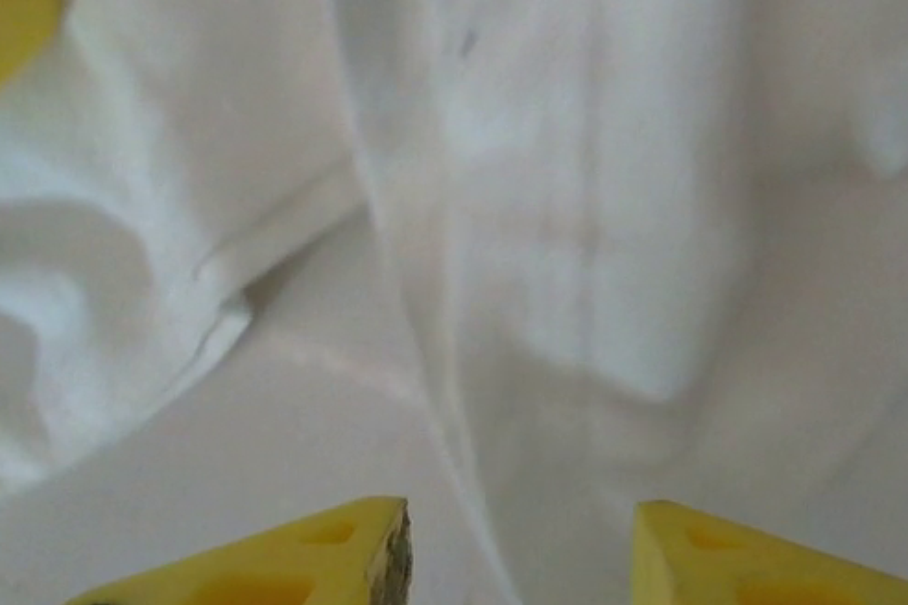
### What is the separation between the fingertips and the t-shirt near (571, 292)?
2.0 in

